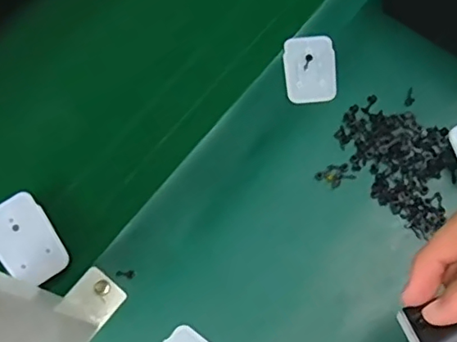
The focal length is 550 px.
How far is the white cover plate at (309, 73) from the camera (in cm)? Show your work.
Opposite edges: (309, 36), (309, 103)
Physical size ≈ 6.0 cm
Size in pixels = 103 - 36 = 67 px
Distance from the camera = focal length * physical size / size in pixels = 550 * 6.0 / 67 = 49.3 cm
